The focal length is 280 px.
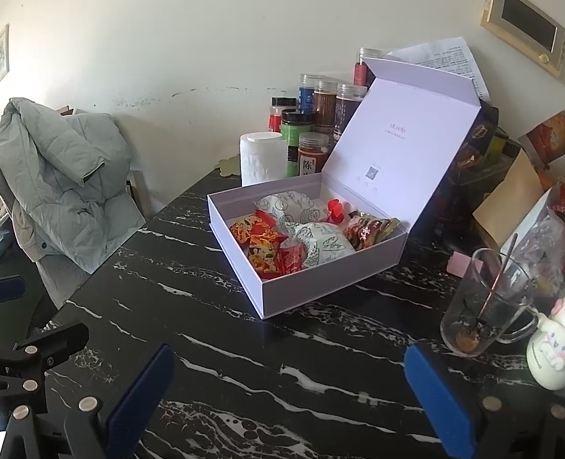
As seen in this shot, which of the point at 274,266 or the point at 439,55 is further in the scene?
the point at 439,55

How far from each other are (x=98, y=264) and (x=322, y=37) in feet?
2.813

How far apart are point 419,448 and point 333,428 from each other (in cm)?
9.0

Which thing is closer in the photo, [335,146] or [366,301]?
[366,301]

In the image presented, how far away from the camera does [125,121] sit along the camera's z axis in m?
0.849

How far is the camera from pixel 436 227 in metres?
0.449

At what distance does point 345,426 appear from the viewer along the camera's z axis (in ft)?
0.676

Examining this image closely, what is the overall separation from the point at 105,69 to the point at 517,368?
4.422ft

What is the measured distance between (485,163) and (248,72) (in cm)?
59.7

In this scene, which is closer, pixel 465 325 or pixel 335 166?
pixel 465 325

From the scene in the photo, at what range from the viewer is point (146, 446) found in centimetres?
17.7

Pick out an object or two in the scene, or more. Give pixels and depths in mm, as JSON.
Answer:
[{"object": "jars", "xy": [318, 108], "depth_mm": 563}]

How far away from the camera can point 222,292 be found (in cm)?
34.8

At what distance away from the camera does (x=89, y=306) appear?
12.33 inches

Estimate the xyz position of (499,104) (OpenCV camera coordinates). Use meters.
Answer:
(0.501, -0.315, 0.458)

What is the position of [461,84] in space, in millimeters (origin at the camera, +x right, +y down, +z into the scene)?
(242, -210, 291)

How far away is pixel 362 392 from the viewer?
0.775ft

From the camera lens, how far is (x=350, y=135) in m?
0.487
